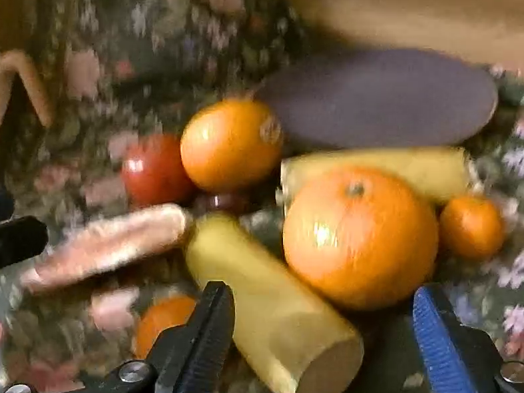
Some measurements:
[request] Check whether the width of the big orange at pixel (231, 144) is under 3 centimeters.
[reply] Nope
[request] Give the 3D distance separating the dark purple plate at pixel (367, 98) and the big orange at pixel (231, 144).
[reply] About 15.3 centimeters.
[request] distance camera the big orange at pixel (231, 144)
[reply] 22.2 centimeters.
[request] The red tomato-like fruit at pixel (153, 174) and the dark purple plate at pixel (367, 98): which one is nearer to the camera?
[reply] Looks like the red tomato-like fruit.
